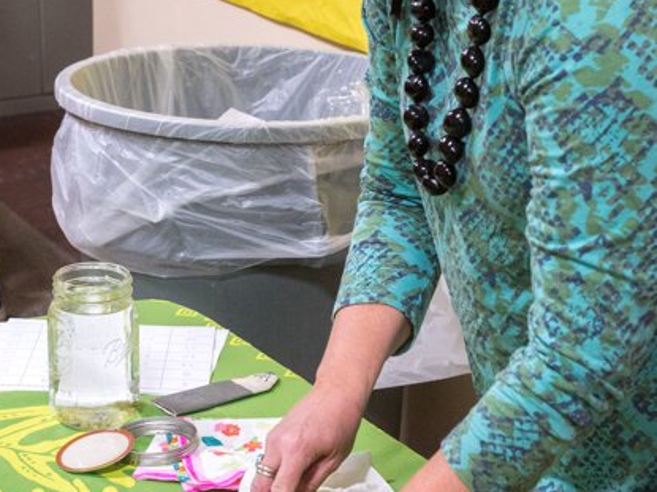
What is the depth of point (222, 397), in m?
1.250
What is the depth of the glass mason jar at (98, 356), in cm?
120.8
